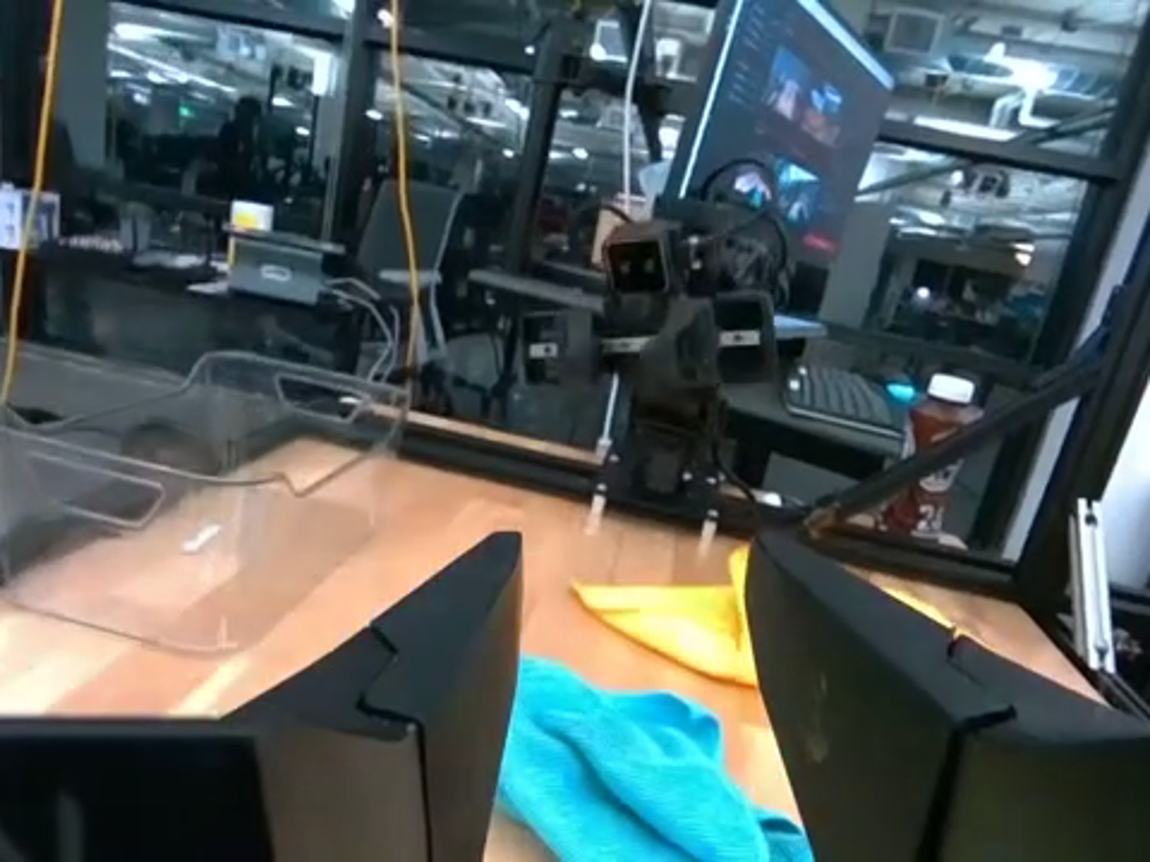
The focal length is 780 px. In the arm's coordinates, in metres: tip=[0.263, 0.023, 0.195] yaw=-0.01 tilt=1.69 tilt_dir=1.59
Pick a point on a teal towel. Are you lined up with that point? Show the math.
Teal towel: at (619, 788)
Where the gripper would land if lowered vertically: below the picture
Error right in the picture ≈ 0.050 m
Error up in the picture ≈ 0.198 m
Picture right, in the arm's axes = (cos(yaw), sin(yaw)) = (cos(-0.01), sin(-0.01)) = (1.000, -0.010)
Picture up, in the arm's axes = (-sin(yaw), cos(yaw)) = (0.010, 1.000)
Move = error right × picture right + error up × picture up = 0.050 × (1.000, -0.010) + 0.198 × (0.010, 1.000) = (0.052, 0.198) m
Target = tip + move = (0.263, 0.023) + (0.052, 0.198) = (0.315, 0.221) m
Distance to move = √(0.052² + 0.198²) = 0.205 m
Lined up (within 0.02 m)? 0.205 ≥ 0.02, so no
